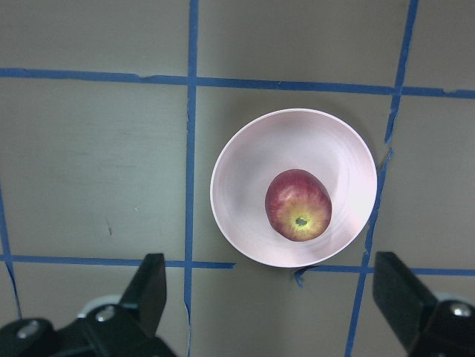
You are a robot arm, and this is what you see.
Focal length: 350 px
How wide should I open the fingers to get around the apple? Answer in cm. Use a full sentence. To fit around the apple, the fingers should spread 6.9 cm.
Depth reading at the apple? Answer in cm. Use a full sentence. The apple sits 36.0 cm from the camera.
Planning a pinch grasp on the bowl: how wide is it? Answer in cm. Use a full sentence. The real width of the bowl is roughly 19.6 cm.
